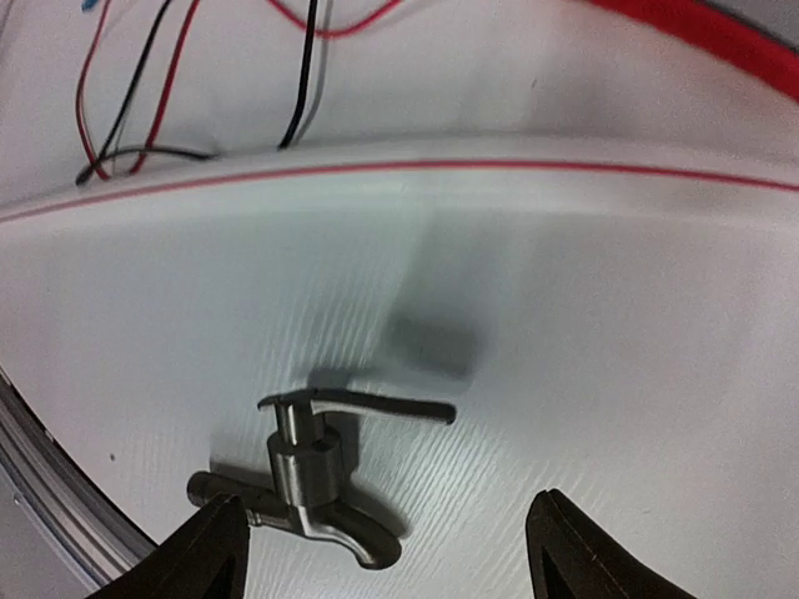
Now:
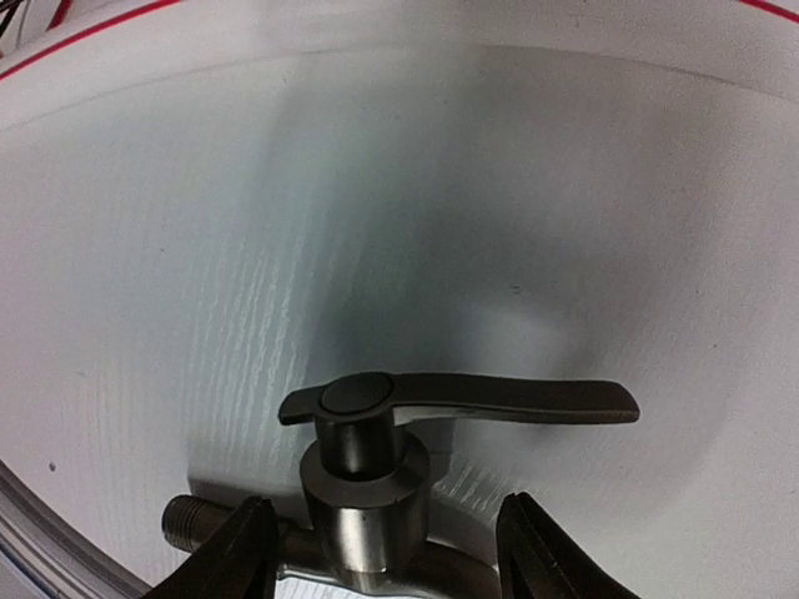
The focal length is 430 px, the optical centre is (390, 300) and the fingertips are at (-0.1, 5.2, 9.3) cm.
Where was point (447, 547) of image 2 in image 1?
[364, 514]
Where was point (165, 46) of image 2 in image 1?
[213, 204]
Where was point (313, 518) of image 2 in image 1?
[273, 475]
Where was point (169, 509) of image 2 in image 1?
[192, 476]
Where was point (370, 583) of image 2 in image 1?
[308, 524]
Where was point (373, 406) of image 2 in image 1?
[301, 399]
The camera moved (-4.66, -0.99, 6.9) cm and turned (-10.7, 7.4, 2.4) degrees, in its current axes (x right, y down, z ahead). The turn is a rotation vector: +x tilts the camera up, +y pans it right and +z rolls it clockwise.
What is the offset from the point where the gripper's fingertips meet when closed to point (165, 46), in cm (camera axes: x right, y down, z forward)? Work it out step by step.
Match in image 1: (213, 204)
Lens distortion: too large to triangulate
Estimated depth ≈ 9.2 cm
Right of the camera ≈ -6.2 cm
Down from the camera ≈ -6.9 cm
From the fingertips = (right, down, depth) − fingertips = (-6.2, -6.9, 9.2) − (-0.1, 5.2, 9.3) = (-6.1, -12.1, -0.1) cm
Between the fingers? no
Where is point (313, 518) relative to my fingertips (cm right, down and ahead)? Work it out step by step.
Match in image 1: (273, 475)
Lens distortion: large, but it has little effect on this depth
Corrected for the turn = (273, 475) rotated by (10.7, -7.4, -2.4) degrees = (225, 398)
Shift in y = 398 − 518 = -120 px
Pixels from centre = 398 − 300 = 98 px
Depth = (focal length × move down − pixels from centre × move ahead) ÷ shift = (430 × (-0.99) − 98 × 6.9) ÷ (-120) = (-425.7 − 676.2) ÷ (-120) = -1101.9 ÷ (-120) = 9.2 cm
Right of the camera ≈ -1.8 cm
Down from the camera ≈ 5.2 cm
From the fingertips = (right, down, depth) − fingertips = (-1.8, 5.2, 9.2) − (-0.1, 5.2, 9.3) = (-1.7, 0.0, -0.1) cm
Between the fingers? yes
